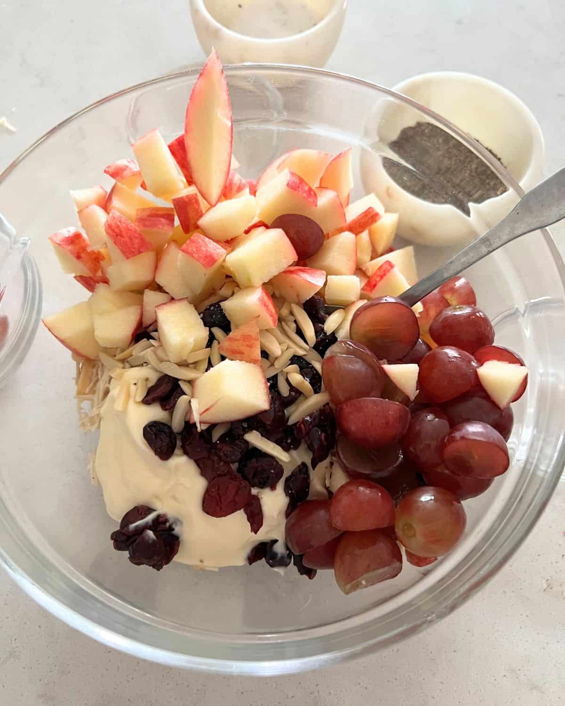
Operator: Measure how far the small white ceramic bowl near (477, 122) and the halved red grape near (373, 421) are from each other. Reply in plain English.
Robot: The vector from the small white ceramic bowl near (477, 122) to the halved red grape near (373, 421) has a length of 0.173 m.
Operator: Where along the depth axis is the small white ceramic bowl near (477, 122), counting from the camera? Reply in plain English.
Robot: Measured from the camera, the small white ceramic bowl near (477, 122) is 0.420 m away.
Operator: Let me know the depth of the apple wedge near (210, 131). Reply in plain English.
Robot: The distance from the camera to the apple wedge near (210, 131) comes out to 0.338 m.
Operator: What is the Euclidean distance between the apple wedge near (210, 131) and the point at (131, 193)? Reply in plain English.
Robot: The apple wedge near (210, 131) and the point at (131, 193) sit about 0.038 m from each other.
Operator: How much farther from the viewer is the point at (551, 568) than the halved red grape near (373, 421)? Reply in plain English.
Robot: Relative to the halved red grape near (373, 421), the point at (551, 568) is further back by 0.058 m.
